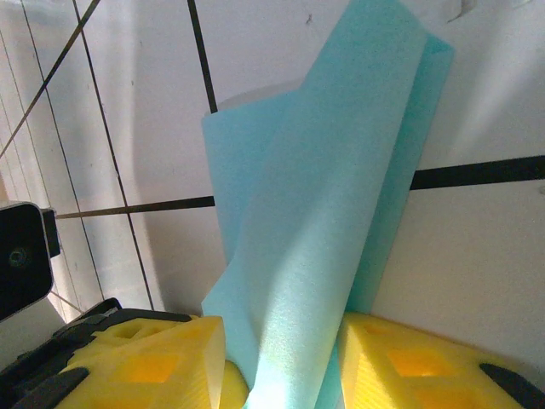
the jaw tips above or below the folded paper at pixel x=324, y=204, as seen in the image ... below
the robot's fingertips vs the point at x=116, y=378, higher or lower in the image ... higher
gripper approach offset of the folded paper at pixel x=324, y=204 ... 1 centimeter
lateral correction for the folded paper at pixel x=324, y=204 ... right by 1 centimeter
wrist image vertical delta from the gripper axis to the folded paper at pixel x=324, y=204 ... up by 3 centimeters
